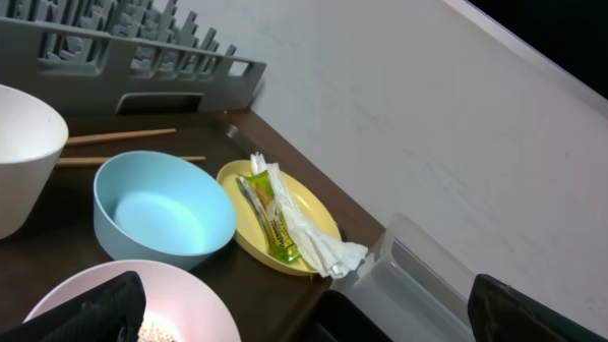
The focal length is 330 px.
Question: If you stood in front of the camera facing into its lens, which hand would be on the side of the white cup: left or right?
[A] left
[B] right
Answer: B

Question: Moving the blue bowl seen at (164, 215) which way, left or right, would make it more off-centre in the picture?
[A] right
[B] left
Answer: B

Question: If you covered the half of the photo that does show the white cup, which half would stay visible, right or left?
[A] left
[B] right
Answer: B

